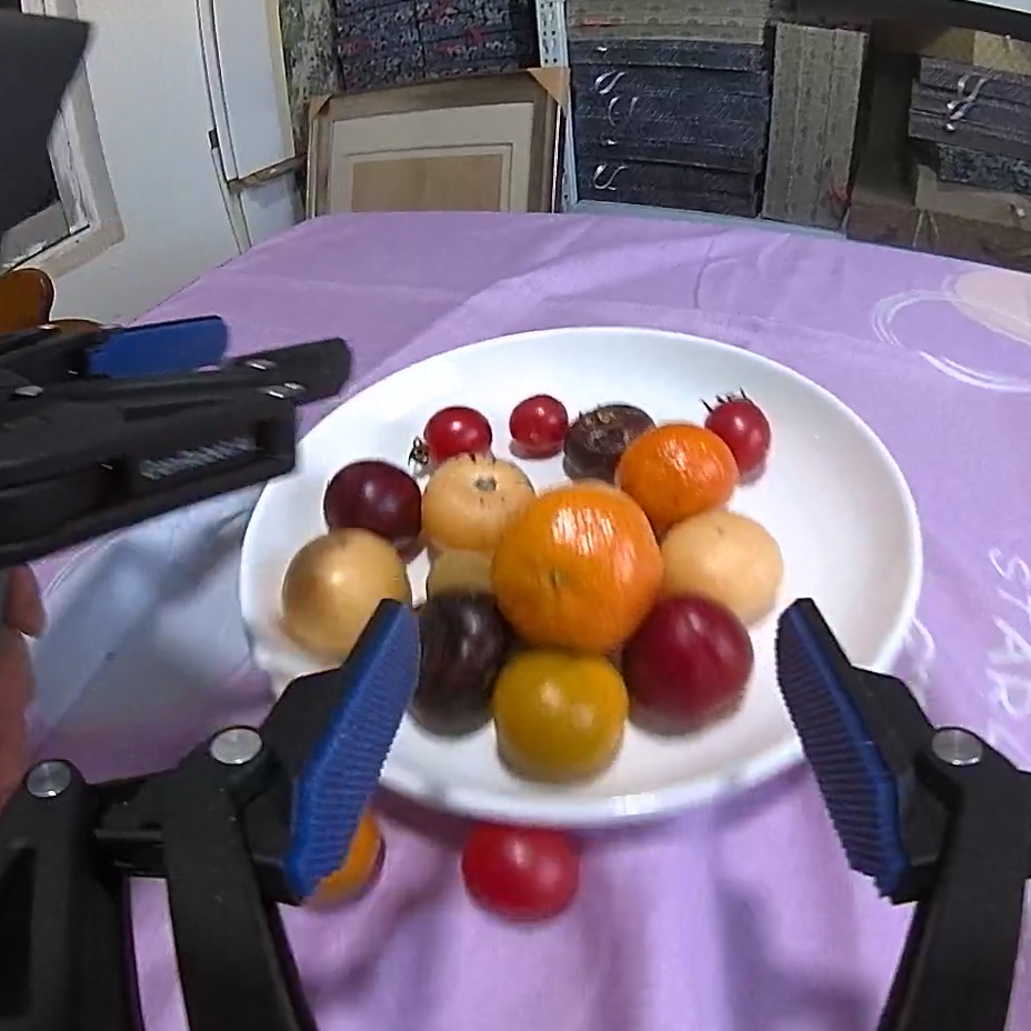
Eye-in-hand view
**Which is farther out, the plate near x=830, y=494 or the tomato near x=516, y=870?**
plate

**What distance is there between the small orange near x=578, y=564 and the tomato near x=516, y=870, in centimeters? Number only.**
8.5

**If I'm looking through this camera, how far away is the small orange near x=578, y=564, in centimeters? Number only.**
17.7

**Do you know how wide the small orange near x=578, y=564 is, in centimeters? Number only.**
4.8

